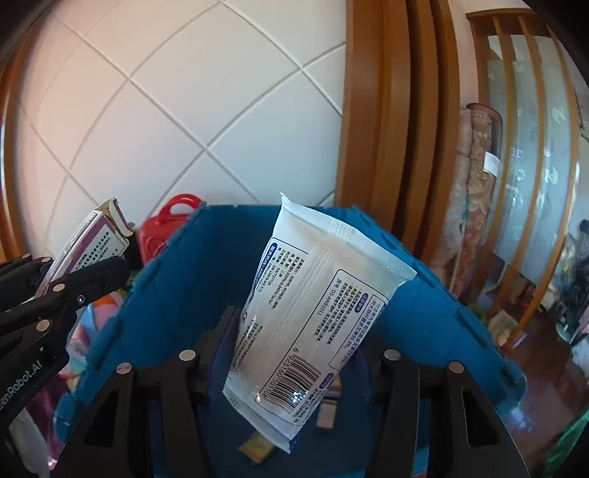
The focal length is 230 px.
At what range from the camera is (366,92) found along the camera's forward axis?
0.543 metres

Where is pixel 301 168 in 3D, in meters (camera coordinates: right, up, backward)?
(0.037, 0.281, -0.731)

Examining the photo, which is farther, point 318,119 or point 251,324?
point 318,119

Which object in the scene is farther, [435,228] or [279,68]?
[435,228]

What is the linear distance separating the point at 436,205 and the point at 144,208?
107.4 centimetres

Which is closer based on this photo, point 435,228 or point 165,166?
point 165,166

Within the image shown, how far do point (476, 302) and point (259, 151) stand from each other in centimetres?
140.1

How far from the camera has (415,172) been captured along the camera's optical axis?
2.162 ft

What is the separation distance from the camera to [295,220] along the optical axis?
0.330ft

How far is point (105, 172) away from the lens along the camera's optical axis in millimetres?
563

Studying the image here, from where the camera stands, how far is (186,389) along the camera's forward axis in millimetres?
57

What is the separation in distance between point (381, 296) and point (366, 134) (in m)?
0.680

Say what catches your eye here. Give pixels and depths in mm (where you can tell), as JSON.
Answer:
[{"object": "carton", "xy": [92, 250]}, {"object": "crate floor", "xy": [230, 432], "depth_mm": 306}]

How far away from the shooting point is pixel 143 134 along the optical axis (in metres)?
0.552

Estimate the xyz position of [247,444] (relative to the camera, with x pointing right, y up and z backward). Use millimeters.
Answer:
(-76, -339, -285)

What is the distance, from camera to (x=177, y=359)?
7.0 centimetres

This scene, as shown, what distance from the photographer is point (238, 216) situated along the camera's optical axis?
1.821ft

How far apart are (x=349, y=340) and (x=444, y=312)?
23.1cm
